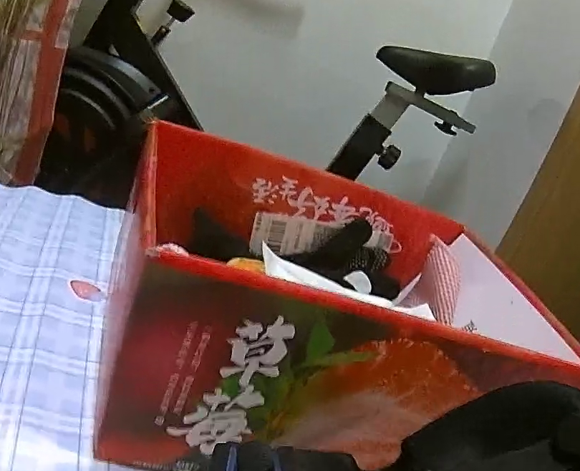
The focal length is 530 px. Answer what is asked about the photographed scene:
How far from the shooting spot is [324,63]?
1304 millimetres

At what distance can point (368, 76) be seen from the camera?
1.316m

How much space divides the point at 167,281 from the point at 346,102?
1.197 meters

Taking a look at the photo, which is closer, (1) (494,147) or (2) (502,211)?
(2) (502,211)

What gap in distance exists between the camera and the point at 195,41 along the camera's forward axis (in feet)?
4.186

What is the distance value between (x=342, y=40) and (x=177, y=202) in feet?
3.302

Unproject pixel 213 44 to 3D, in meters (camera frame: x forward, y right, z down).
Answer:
(1.281, -0.181, -0.484)

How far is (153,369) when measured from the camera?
22.7 cm

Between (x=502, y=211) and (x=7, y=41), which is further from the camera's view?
(x=502, y=211)

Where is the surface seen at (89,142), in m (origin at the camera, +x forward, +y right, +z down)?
(1.068, -0.414, -0.208)

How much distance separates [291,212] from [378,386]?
0.218m

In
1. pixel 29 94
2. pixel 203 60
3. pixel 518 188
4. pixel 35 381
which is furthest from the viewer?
pixel 203 60

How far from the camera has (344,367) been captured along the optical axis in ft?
0.810

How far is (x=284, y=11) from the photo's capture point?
4.133 feet

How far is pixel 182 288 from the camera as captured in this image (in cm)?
21.3

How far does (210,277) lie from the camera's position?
0.213 meters

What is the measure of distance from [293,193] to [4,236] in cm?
24.4

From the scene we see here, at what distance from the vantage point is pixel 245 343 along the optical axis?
0.754 ft

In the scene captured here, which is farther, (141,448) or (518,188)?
(518,188)

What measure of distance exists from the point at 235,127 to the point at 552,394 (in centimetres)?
120.5

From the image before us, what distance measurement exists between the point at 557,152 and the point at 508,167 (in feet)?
0.756

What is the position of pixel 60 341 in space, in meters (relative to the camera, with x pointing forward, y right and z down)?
(0.318, -0.147, 0.065)

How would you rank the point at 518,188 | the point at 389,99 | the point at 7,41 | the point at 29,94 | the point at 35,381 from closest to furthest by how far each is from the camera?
the point at 35,381, the point at 7,41, the point at 29,94, the point at 518,188, the point at 389,99
